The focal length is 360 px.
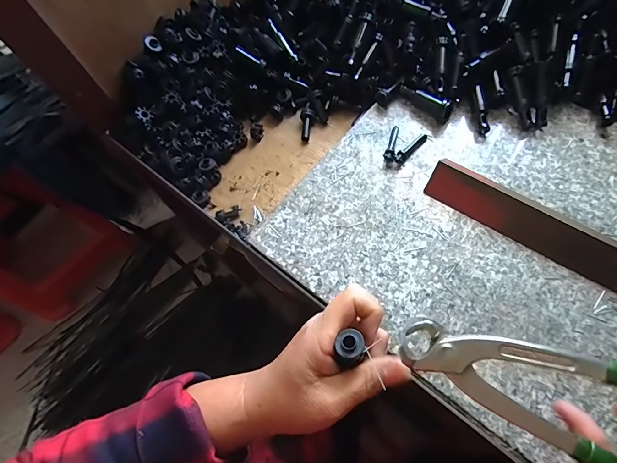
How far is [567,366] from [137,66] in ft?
1.623

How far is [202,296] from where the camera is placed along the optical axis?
1.218m

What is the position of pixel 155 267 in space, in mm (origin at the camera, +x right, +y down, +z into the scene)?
(-513, 122, 1293)

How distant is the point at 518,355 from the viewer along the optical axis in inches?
6.99

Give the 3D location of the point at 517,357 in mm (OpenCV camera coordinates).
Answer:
(109, 66, 177)

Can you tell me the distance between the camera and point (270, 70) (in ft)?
1.471

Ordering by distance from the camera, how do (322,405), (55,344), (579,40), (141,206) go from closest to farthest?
(322,405)
(579,40)
(141,206)
(55,344)

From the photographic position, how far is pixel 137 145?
0.449 metres

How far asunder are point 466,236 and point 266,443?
0.322m

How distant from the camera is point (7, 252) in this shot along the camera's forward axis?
1.187m

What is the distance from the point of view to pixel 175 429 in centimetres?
26.6

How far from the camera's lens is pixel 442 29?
412 millimetres

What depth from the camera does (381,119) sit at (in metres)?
0.413

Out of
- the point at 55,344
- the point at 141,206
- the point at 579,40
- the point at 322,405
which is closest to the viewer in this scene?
the point at 322,405

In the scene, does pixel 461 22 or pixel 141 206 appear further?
pixel 141 206

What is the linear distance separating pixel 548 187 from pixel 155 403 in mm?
402

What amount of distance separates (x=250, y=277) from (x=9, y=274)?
0.695 meters

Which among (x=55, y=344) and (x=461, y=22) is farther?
(x=55, y=344)

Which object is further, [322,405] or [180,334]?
[180,334]

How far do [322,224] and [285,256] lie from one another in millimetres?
49

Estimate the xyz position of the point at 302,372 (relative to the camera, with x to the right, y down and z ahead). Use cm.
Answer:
(-0.3, 8.9, 23.0)

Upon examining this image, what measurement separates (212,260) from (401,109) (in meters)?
0.981

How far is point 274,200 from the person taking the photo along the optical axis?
41.6 cm
